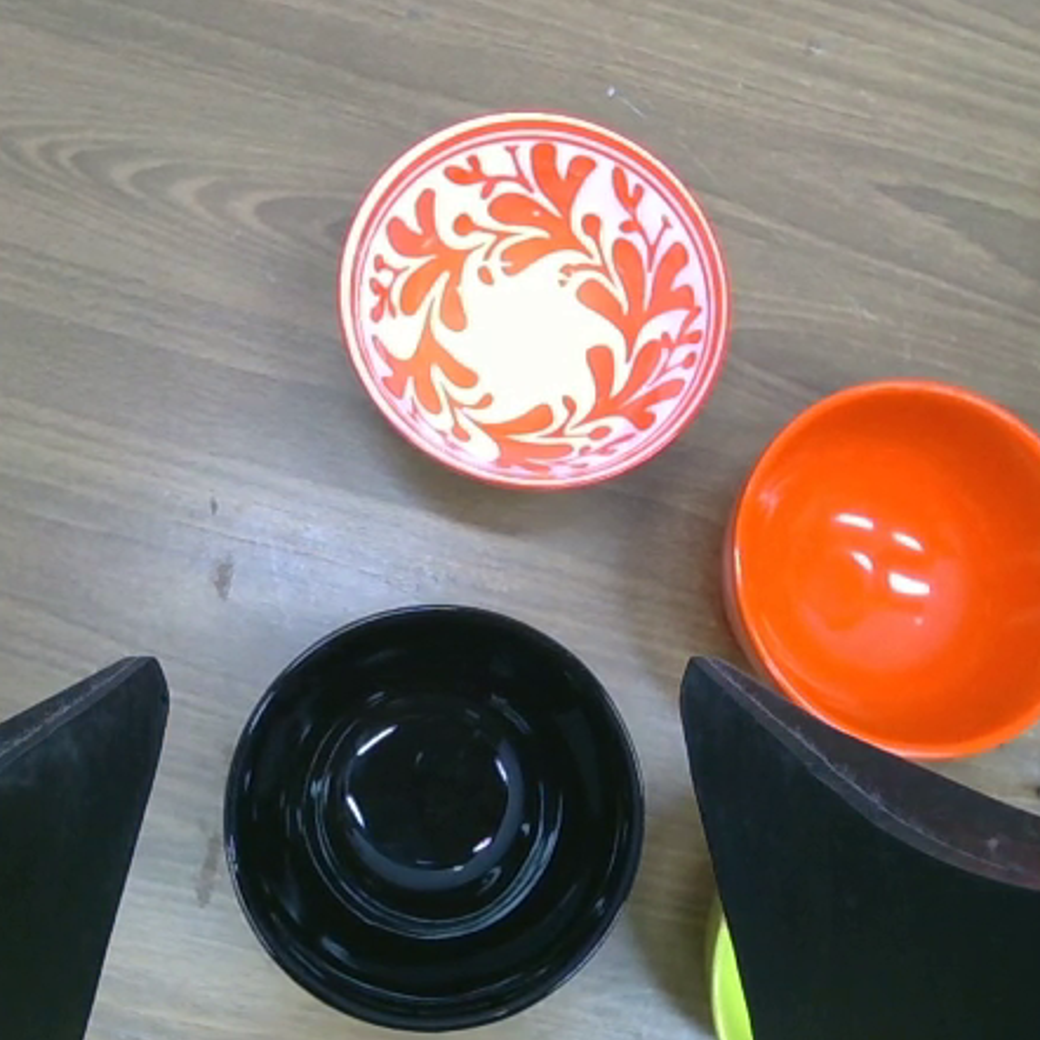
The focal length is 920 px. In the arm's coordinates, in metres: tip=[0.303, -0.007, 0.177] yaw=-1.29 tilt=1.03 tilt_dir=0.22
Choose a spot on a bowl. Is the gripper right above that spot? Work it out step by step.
Bowl: pixel (535, 314)
Going straight down, the gripper lands at: (400, 696)
Gap right in the image ≈ 0.044 m
Gap up in the image ≈ 0.127 m
Image right, in the arm's axes = (cos(yaw), sin(yaw)) = (cos(-1.29), sin(-1.29)) = (0.277, -0.961)
Image up, in the arm's axes = (-sin(yaw), cos(yaw)) = (0.961, 0.277)
Move = gap right × image right + gap up × image up = 0.044 × (0.277, -0.961) + 0.127 × (0.961, 0.277) = (0.134, -0.007) m
Target = tip + move = (0.303, -0.007) + (0.134, -0.007) = (0.437, -0.014) m
Distance to move = √(0.134² + (-0.007)²) = 0.134 m
Lined up (within 0.02 m)? 0.134 ≥ 0.02, so no
